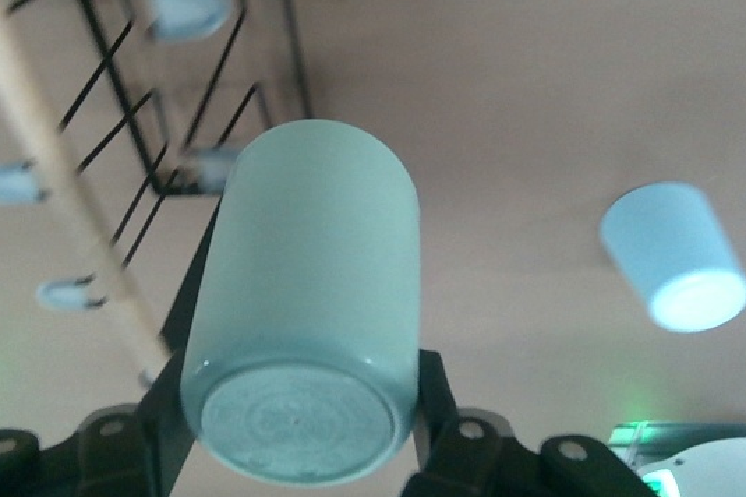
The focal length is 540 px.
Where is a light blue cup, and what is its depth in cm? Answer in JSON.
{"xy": [678, 256], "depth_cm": 34.2}
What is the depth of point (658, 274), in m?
0.346
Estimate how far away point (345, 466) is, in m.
0.134
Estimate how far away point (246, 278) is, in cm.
13.2
